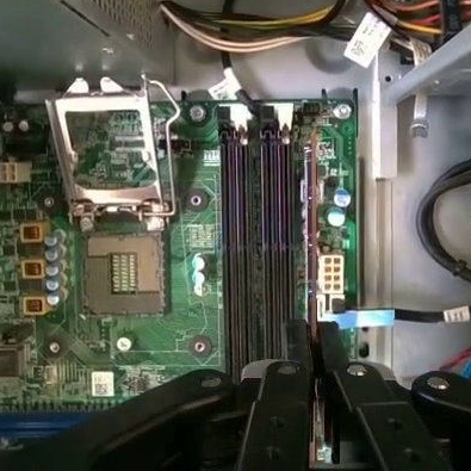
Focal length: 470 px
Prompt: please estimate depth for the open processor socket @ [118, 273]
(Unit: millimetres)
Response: 238 millimetres or so.

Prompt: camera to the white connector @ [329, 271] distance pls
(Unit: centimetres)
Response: The depth is 22.8 centimetres.

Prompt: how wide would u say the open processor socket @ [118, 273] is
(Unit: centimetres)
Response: I'd put it at 4.1 centimetres.

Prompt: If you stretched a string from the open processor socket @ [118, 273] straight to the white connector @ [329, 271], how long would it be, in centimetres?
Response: Approximately 10.6 centimetres.

